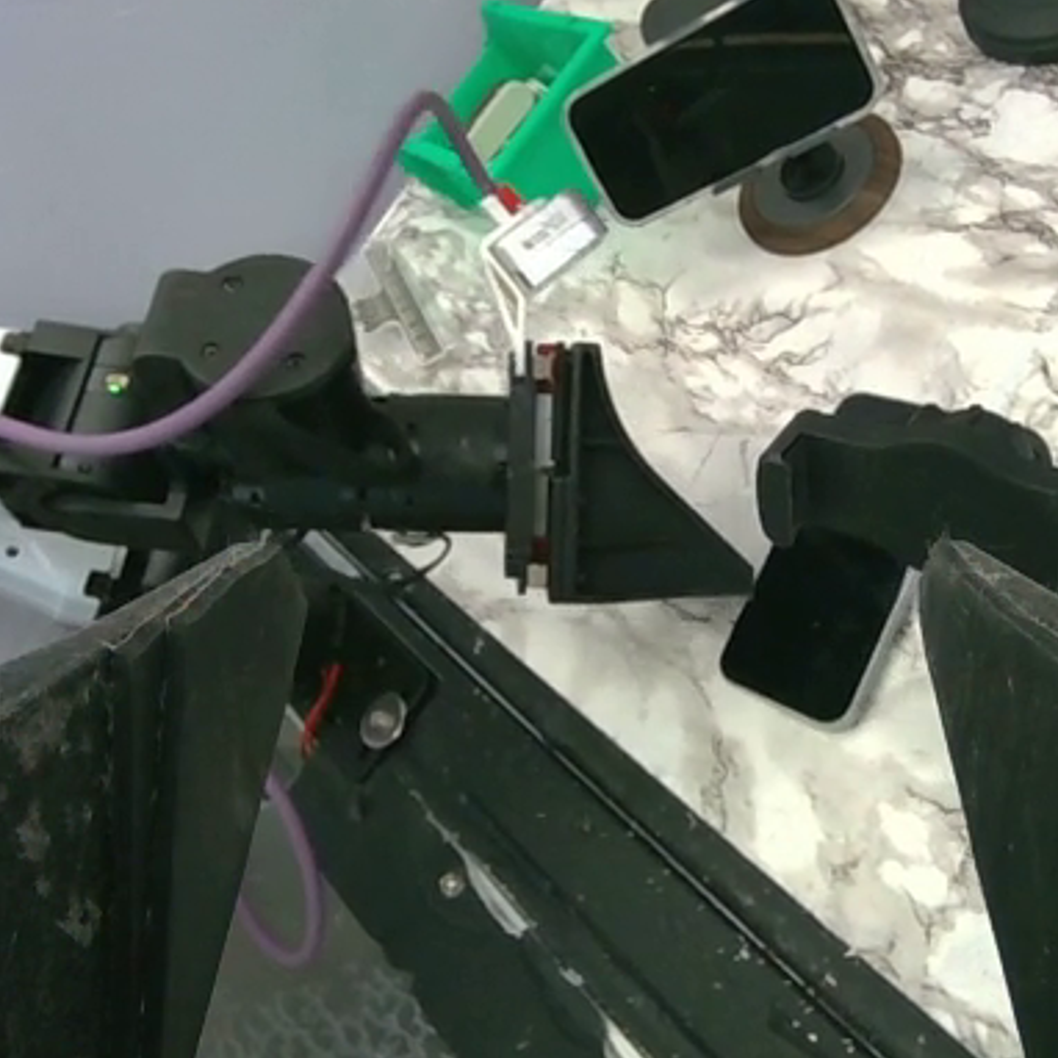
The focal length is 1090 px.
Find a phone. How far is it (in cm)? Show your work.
Location: (776, 73)
Edges: (591, 170), (855, 29)
Span in pixels = sqrt((855 - 591)^2 + (170 - 29)^2) = 299 px
Real span: about 14.6 cm
Depth = focal length * real span / span in pixels = 1090 * 14.6 / 299 = 53.2 cm
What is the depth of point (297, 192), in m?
0.829
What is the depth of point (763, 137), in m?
0.525
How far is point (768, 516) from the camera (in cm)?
24.8
